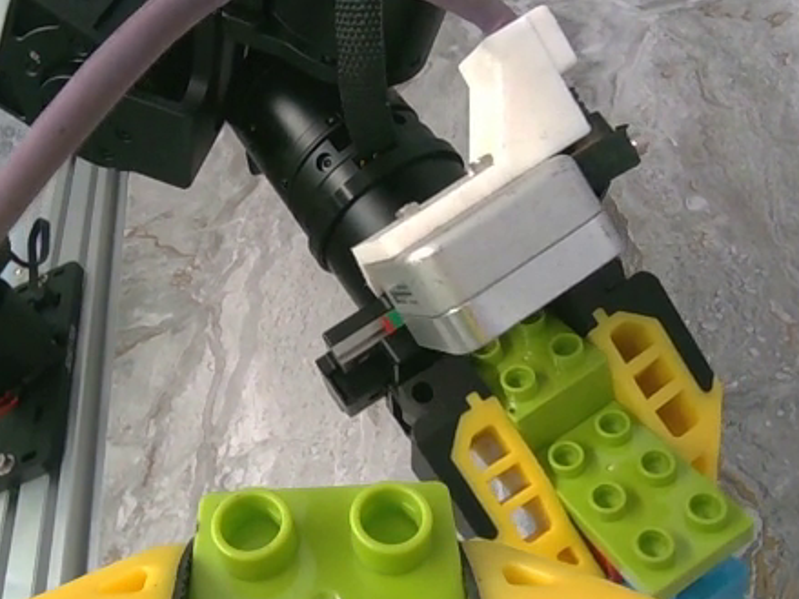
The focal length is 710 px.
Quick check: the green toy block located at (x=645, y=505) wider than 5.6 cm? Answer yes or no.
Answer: no
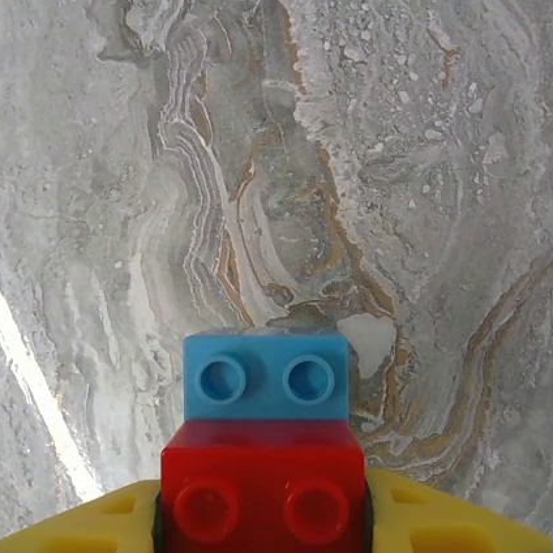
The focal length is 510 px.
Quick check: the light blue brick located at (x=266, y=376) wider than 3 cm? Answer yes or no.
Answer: no
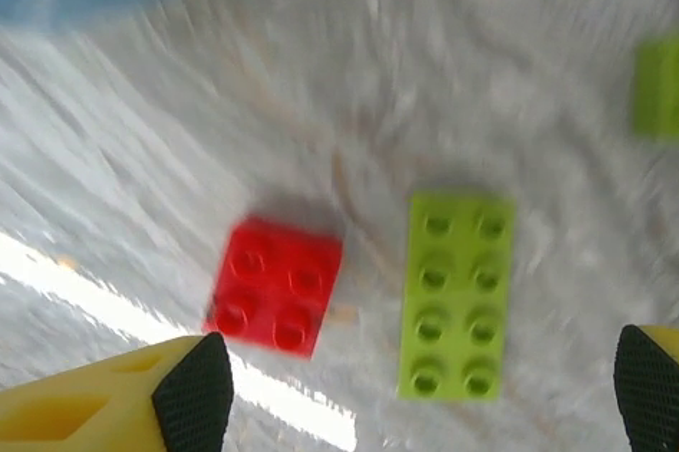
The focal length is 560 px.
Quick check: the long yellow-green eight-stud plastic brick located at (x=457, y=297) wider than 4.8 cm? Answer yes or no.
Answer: no
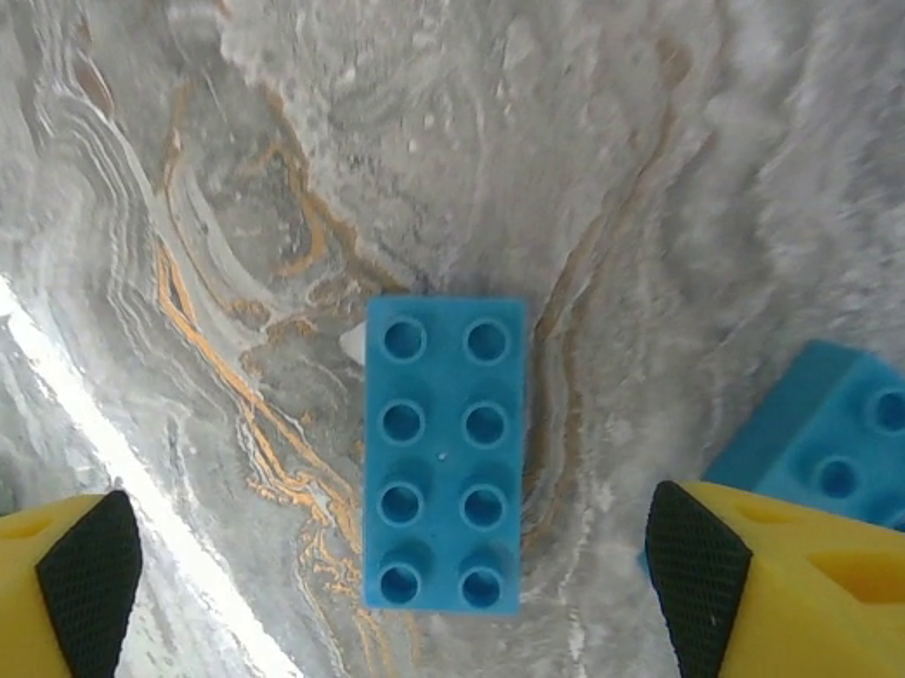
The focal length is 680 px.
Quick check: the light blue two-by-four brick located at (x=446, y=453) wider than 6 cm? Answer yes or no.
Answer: no
